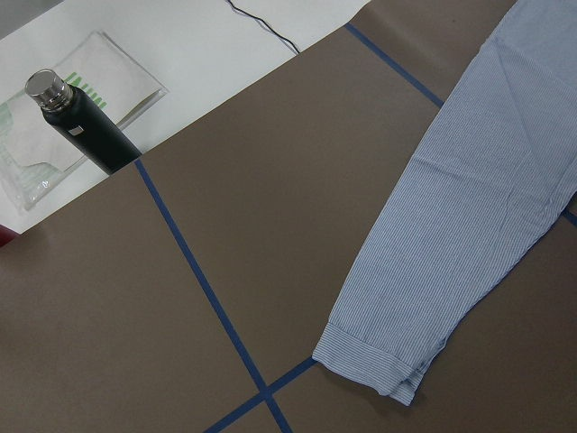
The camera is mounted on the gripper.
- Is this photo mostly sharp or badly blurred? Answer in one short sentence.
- The photo is mostly sharp, with the edges and surfaces easy to make out.
- What distance separates the point at (510, 298) from the camera (meters)? Round it. Use a full sentence.
- Relative to the camera, the point at (510, 298) sits at a depth of 0.46 metres.
- Relative to the camera, is the point at (539, 244) nearer than the point at (171, 235)? Return a boolean.
- True
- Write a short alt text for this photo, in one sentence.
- A striped blue sleeve or trouser leg lies on a brown surface marked with blue lines, with a dark bottle near a white area.
- Estimate how far from the lens the black bottle seen at (80, 127) is. Report lengths in meters. Round it. Use a full sentence.
- From the lens, the black bottle seen at (80, 127) is about 0.62 metres away.
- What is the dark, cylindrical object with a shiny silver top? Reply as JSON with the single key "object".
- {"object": "bottle"}
- The point at (52, 188): less than 0.44 metres from camera? Return a boolean.
- False
